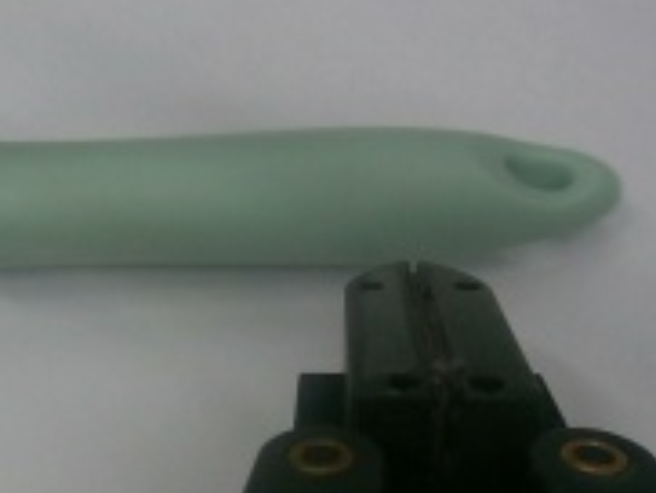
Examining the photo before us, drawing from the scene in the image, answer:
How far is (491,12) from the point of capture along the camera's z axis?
0.622ft

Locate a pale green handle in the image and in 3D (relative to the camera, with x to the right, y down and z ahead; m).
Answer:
(255, 197), at (-0.013, -0.008, 0.141)

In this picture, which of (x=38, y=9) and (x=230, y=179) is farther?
(x=38, y=9)

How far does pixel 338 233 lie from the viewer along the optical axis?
14.5cm

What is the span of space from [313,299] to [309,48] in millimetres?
62

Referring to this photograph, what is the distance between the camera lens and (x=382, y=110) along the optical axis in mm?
176

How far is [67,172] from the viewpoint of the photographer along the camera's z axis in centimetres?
14.1

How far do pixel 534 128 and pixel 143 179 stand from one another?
0.09 metres

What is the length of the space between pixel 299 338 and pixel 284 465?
0.08 metres

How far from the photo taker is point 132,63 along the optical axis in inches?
7.04

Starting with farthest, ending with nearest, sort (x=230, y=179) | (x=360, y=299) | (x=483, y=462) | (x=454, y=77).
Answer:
1. (x=454, y=77)
2. (x=230, y=179)
3. (x=360, y=299)
4. (x=483, y=462)

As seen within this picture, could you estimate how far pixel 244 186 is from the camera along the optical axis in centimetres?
14.1

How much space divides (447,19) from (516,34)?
1.6 centimetres

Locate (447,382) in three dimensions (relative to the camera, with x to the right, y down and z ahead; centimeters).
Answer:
(1.2, 1.4, 8.2)

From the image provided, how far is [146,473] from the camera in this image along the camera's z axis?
139 mm

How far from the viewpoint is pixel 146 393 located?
145mm

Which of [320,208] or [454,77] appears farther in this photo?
[454,77]

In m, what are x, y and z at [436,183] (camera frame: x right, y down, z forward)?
(0.020, -0.011, 0.143)
